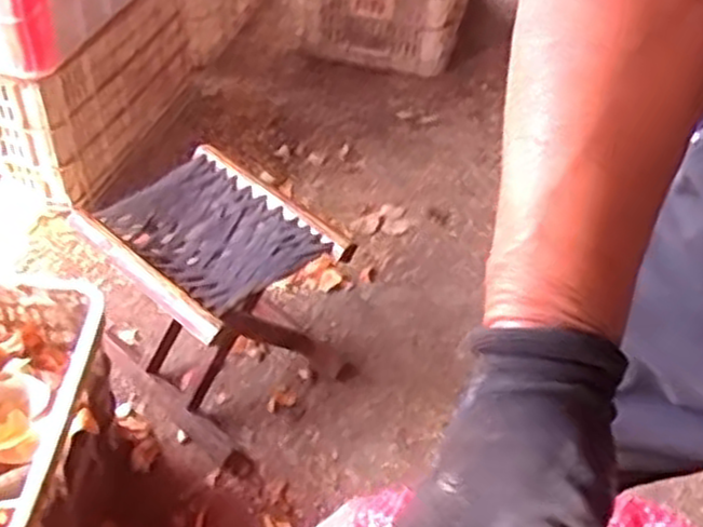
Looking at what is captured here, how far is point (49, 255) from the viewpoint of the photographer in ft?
4.630

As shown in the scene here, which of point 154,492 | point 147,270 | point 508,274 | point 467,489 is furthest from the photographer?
point 154,492

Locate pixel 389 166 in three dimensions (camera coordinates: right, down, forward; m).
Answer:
(0.078, -0.200, 1.743)

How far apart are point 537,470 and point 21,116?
127.0 cm

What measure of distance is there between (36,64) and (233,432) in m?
0.627

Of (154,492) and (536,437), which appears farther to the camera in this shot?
(154,492)

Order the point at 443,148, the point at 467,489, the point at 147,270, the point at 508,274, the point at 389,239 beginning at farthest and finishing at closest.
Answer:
the point at 443,148
the point at 389,239
the point at 147,270
the point at 508,274
the point at 467,489

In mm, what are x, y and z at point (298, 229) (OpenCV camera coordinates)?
(-72, -46, 1133)

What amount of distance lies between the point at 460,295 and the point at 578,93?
113.6cm

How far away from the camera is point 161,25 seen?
1662mm

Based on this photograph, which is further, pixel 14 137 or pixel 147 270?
pixel 14 137

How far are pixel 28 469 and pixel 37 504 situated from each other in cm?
5.7

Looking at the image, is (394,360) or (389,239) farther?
(389,239)

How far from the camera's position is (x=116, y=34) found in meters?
1.485

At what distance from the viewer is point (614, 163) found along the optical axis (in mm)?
314

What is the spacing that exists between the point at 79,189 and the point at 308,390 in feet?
1.888

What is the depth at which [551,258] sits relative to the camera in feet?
0.989

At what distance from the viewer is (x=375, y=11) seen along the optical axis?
196.3 centimetres

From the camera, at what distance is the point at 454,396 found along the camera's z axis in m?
1.326

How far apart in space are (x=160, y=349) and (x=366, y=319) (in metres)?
0.352

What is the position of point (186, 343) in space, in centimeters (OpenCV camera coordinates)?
(-25.2, 12.3, 127.5)

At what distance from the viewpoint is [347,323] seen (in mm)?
1393

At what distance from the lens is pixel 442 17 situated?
6.266 feet
